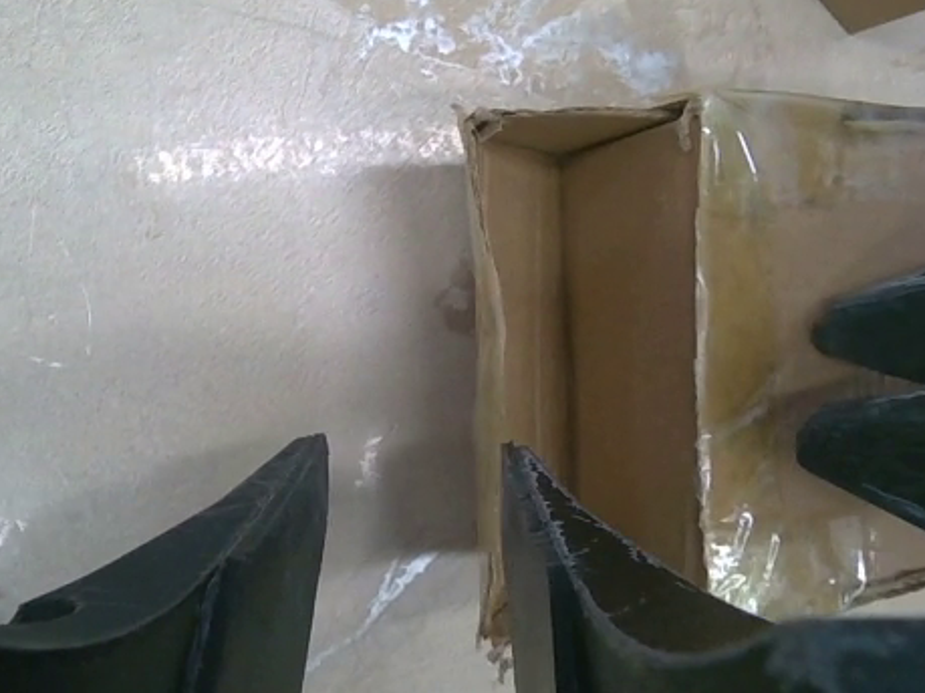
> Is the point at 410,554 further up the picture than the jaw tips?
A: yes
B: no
B
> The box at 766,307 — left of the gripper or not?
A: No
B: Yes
A
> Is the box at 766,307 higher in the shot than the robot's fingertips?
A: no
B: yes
B
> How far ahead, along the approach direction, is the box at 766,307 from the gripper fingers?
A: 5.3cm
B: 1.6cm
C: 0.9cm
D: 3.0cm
D
